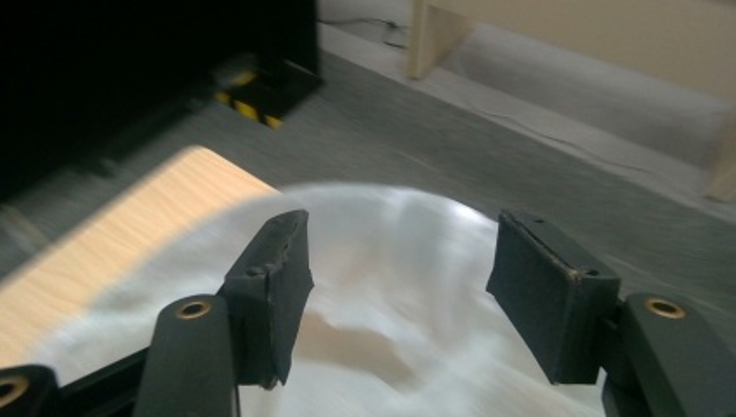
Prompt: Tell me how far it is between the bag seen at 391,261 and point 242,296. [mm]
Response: roughly 114 millimeters

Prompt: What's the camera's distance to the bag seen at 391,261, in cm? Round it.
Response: roughly 18 centimeters

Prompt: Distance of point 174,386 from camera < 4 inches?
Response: yes

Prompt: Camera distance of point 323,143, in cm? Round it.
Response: roughly 144 centimeters

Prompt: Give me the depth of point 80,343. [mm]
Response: roughly 135 millimeters

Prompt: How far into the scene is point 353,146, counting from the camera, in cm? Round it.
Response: roughly 142 centimeters

